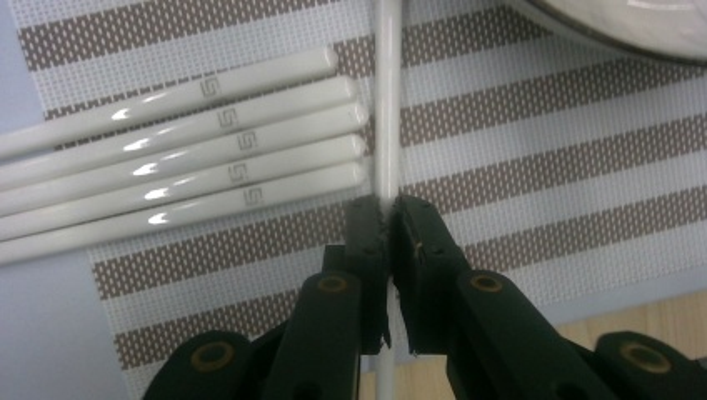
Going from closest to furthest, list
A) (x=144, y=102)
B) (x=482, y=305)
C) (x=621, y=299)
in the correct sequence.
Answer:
(x=482, y=305) < (x=144, y=102) < (x=621, y=299)

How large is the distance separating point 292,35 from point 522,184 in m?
0.08

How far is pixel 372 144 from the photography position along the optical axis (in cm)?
11.0

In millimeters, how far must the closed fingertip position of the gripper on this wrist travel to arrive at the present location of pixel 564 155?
61

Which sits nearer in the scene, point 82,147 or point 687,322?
point 82,147

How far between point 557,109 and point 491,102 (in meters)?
0.02

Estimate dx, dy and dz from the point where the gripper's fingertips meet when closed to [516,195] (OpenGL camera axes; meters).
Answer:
(0.042, 0.008, -0.001)

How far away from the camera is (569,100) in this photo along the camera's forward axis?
0.11 meters

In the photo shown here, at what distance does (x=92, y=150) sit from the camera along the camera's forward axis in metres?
0.10

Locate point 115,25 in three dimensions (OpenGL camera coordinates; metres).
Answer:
(-0.067, 0.049, -0.102)

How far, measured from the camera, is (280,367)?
5.0 centimetres

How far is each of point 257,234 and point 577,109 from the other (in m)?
0.11

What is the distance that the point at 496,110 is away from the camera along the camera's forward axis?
0.362 feet

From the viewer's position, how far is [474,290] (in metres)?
0.07

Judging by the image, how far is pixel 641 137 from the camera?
114 mm

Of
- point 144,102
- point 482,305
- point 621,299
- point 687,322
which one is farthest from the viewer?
point 687,322

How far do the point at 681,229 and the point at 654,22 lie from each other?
6.6 cm

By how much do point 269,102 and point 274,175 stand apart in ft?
0.07

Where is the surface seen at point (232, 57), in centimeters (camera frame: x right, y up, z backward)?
(-3.5, 4.1, -10.4)

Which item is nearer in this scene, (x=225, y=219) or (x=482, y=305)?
(x=482, y=305)

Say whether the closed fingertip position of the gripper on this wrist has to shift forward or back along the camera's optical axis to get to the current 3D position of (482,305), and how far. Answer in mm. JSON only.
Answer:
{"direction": "back", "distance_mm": 50}

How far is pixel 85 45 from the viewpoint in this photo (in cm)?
10.2

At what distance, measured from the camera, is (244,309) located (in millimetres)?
112

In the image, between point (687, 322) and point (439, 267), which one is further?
point (687, 322)

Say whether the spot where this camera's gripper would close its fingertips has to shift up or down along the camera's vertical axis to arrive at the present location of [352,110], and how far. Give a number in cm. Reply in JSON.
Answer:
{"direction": "up", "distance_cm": 3.1}

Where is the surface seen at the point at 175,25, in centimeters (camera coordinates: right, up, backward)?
(-5.0, 5.0, -10.2)

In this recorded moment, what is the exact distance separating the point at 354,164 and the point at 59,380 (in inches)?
4.44
